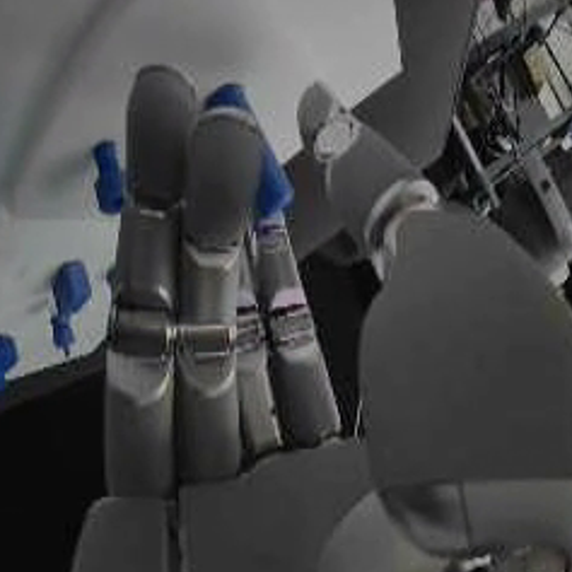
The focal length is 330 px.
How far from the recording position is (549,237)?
92.9 centimetres

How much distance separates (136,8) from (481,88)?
51.99 inches

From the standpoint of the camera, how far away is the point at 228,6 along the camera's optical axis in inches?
3.74

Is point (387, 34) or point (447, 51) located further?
point (447, 51)

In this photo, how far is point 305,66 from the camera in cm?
14.5

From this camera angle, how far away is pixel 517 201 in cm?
99.0

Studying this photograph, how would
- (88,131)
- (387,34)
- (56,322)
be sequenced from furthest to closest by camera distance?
(56,322) > (387,34) > (88,131)

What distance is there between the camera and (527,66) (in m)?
0.850

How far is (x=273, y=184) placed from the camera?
116mm

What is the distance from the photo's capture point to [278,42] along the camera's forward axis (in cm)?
12.3

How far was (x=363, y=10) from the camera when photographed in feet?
0.420

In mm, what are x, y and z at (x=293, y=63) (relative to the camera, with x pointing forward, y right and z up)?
(139, 1, 84)

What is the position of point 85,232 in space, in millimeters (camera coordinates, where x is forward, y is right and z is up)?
(158, -109, 21)

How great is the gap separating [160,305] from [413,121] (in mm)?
317

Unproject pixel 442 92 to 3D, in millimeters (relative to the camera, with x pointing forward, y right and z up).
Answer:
(272, 153, 155)

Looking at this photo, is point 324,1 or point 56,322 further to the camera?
point 56,322

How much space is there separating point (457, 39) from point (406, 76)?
0.156ft

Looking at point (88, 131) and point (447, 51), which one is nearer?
point (88, 131)

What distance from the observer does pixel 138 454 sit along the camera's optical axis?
0.078 m

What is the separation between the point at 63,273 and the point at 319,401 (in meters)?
0.146

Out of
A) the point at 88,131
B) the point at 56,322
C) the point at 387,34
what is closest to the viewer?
the point at 88,131

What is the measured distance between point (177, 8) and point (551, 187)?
1.296 metres
